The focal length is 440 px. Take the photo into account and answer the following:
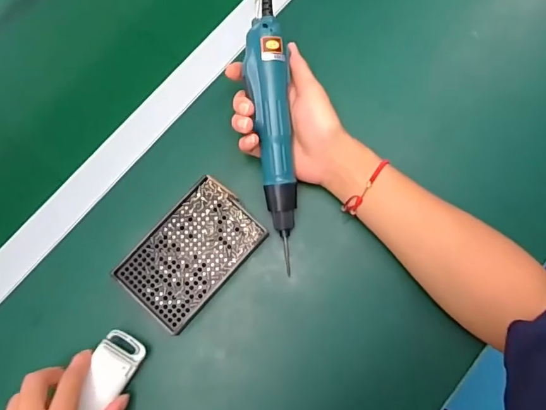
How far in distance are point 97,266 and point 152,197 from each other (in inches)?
3.72

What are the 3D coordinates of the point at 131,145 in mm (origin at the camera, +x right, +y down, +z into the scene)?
(-157, -66, 492)

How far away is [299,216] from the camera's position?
18.34 inches

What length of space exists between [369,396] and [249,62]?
0.34 metres

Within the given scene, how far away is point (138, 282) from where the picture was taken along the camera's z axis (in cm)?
44.3

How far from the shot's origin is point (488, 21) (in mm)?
557

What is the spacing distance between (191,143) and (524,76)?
0.40 metres

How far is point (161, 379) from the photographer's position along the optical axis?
435 mm

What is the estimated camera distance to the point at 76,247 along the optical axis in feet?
1.55

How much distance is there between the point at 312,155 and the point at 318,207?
5.7cm

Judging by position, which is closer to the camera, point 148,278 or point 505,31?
point 148,278

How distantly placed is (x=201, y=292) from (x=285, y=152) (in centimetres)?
16.1

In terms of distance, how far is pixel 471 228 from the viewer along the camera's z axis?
1.348ft

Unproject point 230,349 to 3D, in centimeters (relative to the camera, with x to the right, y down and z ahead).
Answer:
(-4.2, 14.5, 44.7)

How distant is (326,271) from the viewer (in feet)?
1.51

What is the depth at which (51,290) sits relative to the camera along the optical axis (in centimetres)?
46.2

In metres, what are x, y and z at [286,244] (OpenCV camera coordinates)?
(0.014, 0.041, 0.458)

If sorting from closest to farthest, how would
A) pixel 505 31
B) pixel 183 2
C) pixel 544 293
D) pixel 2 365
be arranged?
pixel 544 293, pixel 2 365, pixel 505 31, pixel 183 2

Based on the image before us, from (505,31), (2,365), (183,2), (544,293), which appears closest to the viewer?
(544,293)

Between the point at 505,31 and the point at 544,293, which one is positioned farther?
the point at 505,31

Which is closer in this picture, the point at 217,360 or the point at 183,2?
the point at 217,360

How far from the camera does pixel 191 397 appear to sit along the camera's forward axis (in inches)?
17.16

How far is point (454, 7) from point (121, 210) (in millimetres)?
491
